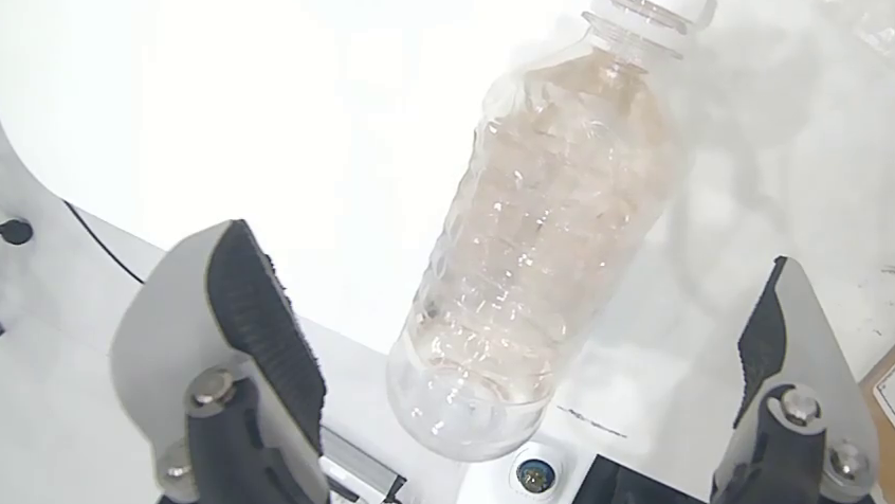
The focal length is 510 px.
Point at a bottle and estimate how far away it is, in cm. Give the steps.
Location: (577, 151)
Endpoints: (469, 164), (636, 248)
Size in pixels = √((636 − 469)² + (248 − 164)²) = 187 px
Physical size ≈ 6.1 cm
Depth = focal length × physical size / size in pixels = 510 × 6.1 / 187 = 16.6 cm
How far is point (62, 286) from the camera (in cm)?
126.4
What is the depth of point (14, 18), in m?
0.23
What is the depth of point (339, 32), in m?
0.20
